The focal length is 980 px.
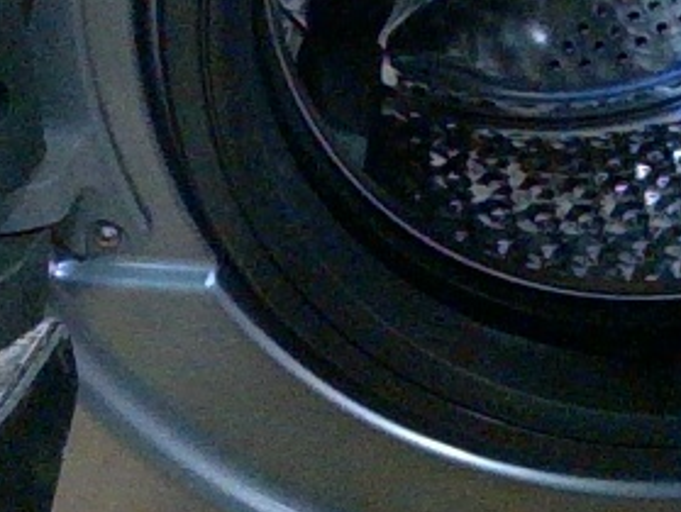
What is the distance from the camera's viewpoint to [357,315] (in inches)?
14.86

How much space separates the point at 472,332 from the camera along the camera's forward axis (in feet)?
1.364

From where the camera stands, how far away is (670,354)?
44.3 cm

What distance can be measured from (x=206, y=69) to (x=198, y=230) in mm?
63

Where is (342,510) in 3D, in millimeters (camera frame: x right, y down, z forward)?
(1, 108, 425)

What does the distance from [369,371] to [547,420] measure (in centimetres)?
8.4

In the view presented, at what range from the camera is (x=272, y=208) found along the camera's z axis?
346 mm

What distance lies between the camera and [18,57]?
0.892 ft

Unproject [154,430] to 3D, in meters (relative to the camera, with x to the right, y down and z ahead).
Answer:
(-0.073, 0.068, 0.392)

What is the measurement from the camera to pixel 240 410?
0.390 m

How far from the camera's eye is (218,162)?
0.324 meters

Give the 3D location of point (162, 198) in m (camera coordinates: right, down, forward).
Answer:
(-0.060, -0.020, 0.332)

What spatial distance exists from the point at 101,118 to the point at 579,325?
24.3 cm

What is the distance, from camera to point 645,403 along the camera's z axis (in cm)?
42.1

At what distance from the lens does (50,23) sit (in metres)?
0.285
